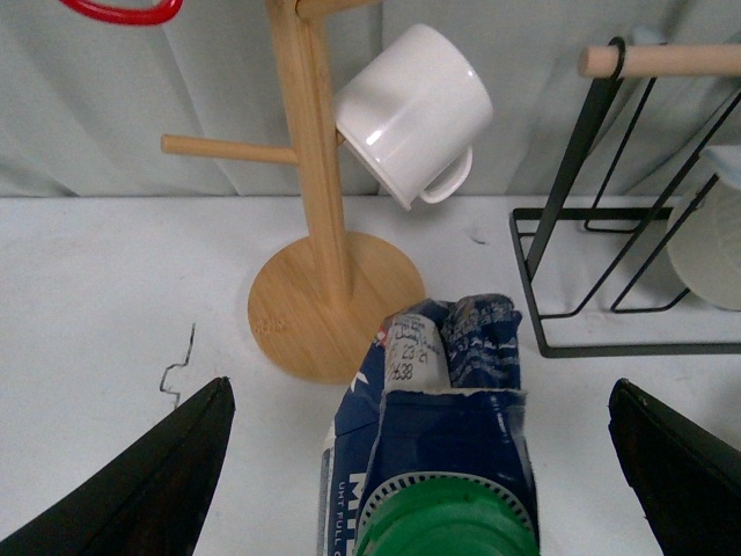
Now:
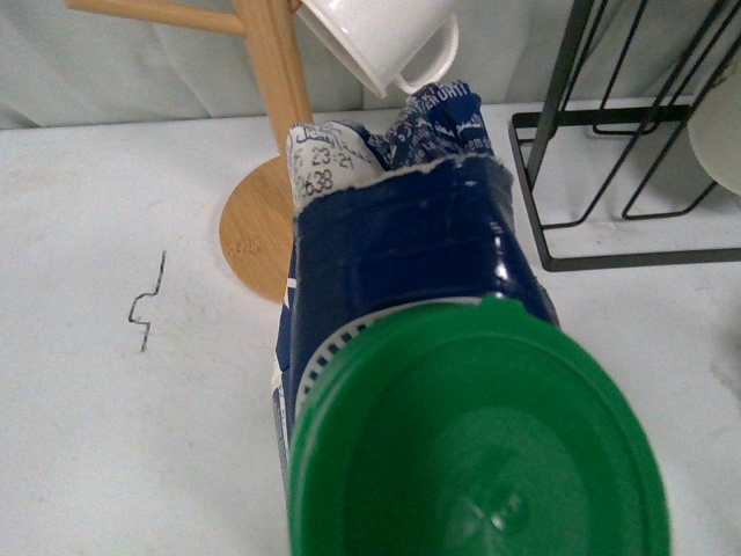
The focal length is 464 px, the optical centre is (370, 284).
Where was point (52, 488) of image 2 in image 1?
hidden
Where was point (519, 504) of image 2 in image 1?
on the gripper
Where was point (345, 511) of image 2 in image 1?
on the gripper
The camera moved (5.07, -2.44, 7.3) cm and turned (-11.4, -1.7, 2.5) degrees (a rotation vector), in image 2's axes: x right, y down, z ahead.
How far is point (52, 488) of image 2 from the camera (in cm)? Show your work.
Match in image 1: hidden, so can't triangulate
Depth by eye ≈ 23.0 cm
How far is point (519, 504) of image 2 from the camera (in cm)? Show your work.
Match in image 1: it moves with the camera, so can't triangulate
Depth by eye ≈ 6.1 cm
